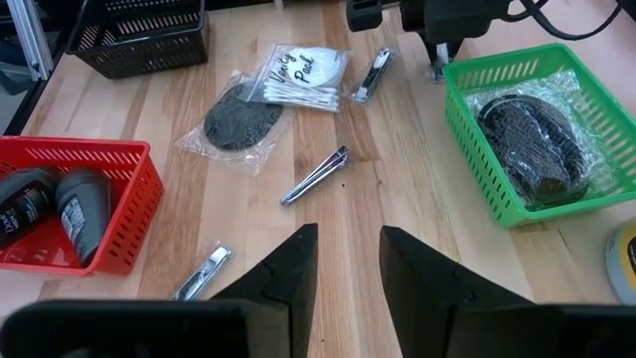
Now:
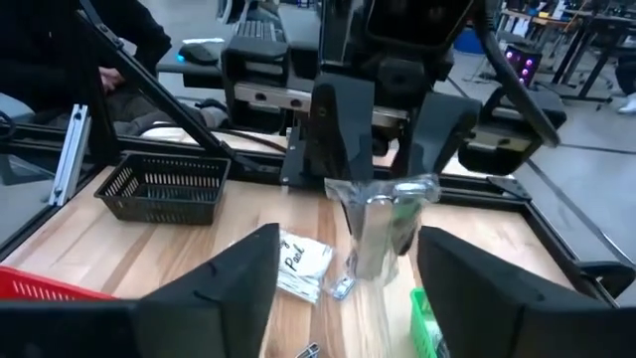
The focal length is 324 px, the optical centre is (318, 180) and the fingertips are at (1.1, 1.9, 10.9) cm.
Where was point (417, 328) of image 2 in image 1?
[453, 108]
